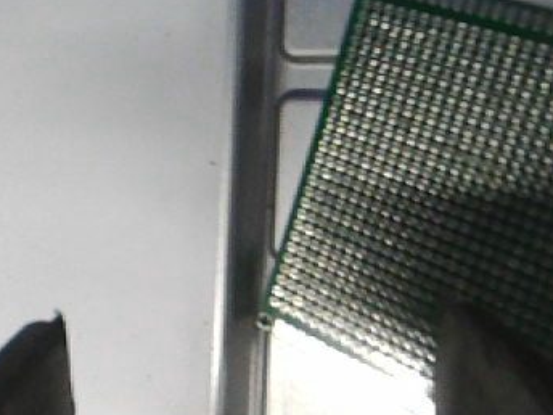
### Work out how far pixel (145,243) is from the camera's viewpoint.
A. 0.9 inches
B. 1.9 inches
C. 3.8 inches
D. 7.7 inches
D.

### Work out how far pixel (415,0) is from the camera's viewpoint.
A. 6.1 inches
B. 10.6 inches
A.

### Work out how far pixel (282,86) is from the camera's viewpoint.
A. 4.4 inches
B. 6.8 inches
B.

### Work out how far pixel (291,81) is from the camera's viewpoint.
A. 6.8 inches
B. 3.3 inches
A.

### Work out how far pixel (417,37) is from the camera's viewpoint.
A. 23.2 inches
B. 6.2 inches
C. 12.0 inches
B.

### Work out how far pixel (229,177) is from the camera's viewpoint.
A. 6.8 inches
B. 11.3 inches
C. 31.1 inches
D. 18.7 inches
A.

